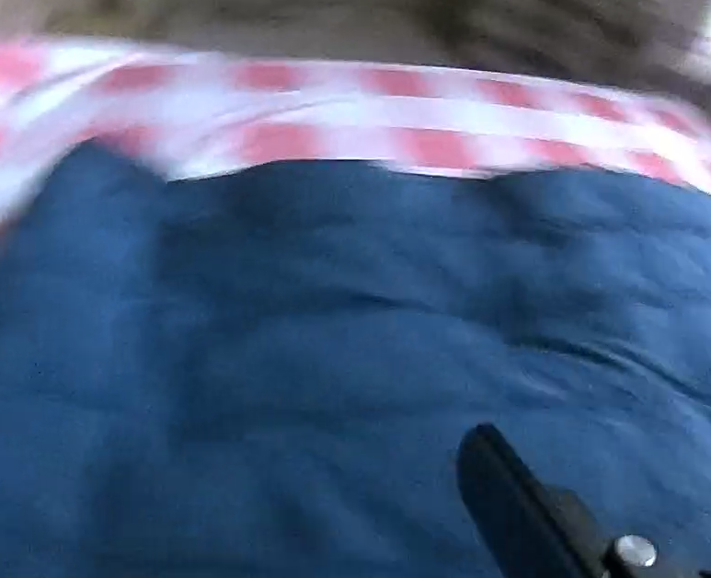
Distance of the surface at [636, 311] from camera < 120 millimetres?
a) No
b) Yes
a) No

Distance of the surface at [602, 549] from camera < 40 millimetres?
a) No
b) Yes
a) No

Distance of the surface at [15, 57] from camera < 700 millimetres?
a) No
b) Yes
b) Yes

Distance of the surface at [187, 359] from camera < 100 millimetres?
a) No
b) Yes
a) No

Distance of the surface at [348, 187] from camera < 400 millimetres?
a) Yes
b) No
a) Yes

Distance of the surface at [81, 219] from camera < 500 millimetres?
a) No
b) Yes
b) Yes

